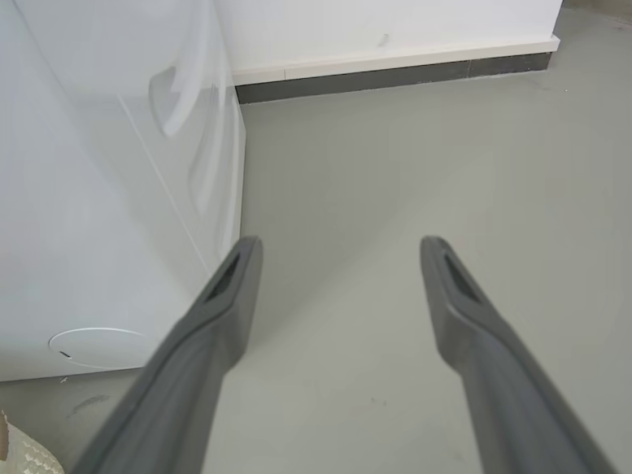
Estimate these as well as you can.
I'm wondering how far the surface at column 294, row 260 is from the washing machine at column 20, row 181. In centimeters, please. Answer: 39.4 cm.
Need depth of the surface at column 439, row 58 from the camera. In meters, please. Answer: 0.817 m.
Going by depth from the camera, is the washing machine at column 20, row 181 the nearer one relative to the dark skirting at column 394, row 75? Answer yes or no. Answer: Yes.
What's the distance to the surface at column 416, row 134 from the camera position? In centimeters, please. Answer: 76.9 cm.
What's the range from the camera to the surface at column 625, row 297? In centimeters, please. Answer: 50.8 cm.
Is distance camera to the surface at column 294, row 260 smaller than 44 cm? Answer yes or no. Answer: No.
